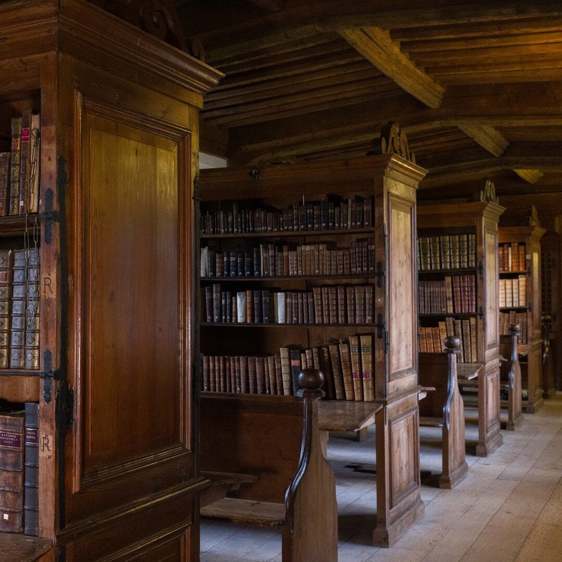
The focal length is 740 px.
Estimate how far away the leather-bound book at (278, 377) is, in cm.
482.4
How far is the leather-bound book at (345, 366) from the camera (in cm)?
466.4
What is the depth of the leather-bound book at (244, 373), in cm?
489.1
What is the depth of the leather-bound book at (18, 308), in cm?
234.2
